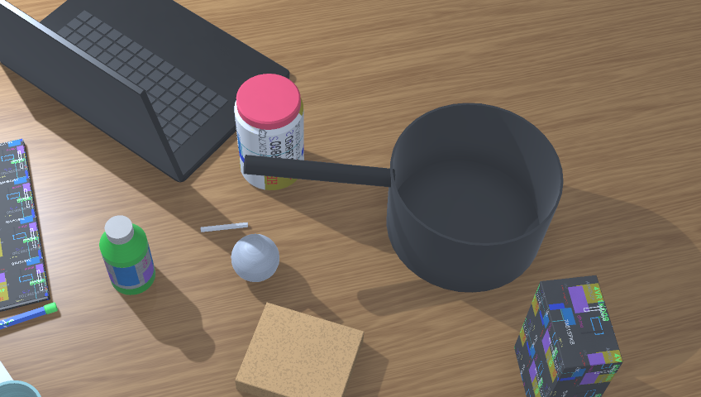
closer one (point [486, 174], the bottle at [126, 255]): The bottle at [126, 255].
nearest to cam (the ball at [255, 257]|the laptop at [150, 55]): The ball.
farthest of the box at [298, 356] and point [187, 149]: Point [187, 149].
camera distance point [169, 28] minus point [275, 333]: 0.27 metres.
